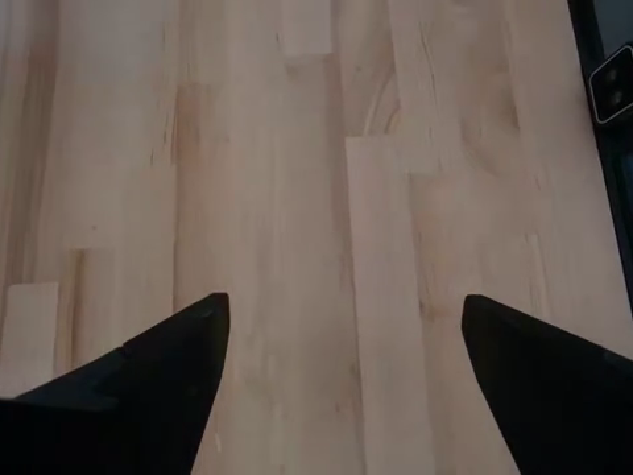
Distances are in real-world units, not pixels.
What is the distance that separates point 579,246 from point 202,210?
290 millimetres

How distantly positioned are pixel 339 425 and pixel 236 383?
0.261 feet

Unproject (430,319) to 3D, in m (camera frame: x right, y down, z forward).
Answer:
(0.083, 0.060, 0.312)

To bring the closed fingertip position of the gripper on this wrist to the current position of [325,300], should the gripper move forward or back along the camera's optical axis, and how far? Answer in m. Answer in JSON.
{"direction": "forward", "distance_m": 0.209}

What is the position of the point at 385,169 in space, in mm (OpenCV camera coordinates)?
(55, -54, 339)

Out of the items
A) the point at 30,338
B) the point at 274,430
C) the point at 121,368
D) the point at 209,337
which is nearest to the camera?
the point at 121,368

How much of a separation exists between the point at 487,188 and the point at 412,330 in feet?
0.41

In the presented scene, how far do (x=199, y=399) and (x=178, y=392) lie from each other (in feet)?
0.04

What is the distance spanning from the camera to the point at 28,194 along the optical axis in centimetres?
34.9

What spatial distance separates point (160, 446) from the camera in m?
0.07

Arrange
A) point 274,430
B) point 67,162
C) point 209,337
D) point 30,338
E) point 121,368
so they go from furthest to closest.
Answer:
point 67,162 → point 30,338 → point 274,430 → point 209,337 → point 121,368

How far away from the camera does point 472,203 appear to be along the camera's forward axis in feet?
1.08

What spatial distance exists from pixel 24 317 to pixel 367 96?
32.4 cm

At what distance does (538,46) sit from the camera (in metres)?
0.36

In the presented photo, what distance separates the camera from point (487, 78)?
353 millimetres

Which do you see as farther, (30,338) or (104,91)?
(104,91)

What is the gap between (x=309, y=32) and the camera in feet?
1.22

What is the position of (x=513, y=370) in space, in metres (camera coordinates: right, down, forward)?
(0.039, 0.026, 0.084)

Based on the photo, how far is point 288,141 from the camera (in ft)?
1.14

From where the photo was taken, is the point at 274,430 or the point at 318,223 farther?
the point at 318,223

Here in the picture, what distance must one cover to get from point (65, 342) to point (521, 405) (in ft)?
1.10

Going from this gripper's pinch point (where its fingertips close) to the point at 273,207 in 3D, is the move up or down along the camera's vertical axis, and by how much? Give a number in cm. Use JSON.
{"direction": "up", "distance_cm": 4.3}

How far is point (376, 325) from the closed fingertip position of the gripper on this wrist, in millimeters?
211

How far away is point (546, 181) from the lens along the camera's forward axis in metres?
0.33

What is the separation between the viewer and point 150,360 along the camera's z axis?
6.8 centimetres

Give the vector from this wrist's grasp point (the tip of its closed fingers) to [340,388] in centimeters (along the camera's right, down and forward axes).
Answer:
(0.8, 8.8, 19.5)

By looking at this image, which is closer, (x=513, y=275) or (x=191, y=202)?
(x=513, y=275)
